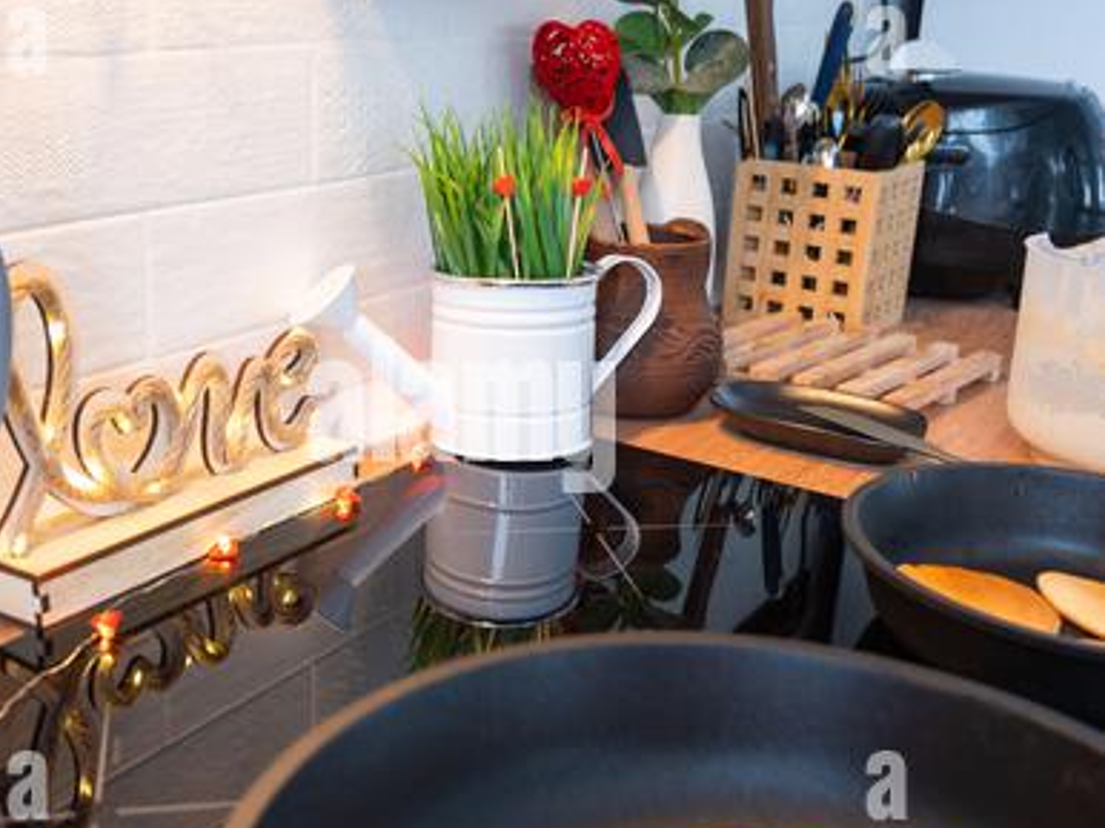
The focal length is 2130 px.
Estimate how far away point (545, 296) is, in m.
1.385
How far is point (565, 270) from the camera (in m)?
1.406
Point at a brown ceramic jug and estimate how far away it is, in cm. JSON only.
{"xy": [677, 328], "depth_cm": 151.5}
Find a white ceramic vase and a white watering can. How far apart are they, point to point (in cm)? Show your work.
White ceramic vase: pixel (679, 176), depth ≈ 166.3 cm
White watering can: pixel (496, 359), depth ≈ 139.2 cm
Difference across the image ≈ 21.4 cm
Depth difference = 166.3 − 139.2 = 27.1 cm
Straight-line distance = √(difference across the image² + depth difference²) = √(21.4² + 27.1²) = 34.5 cm
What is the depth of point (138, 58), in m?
1.265
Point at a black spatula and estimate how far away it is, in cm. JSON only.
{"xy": [631, 159], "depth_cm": 156.6}
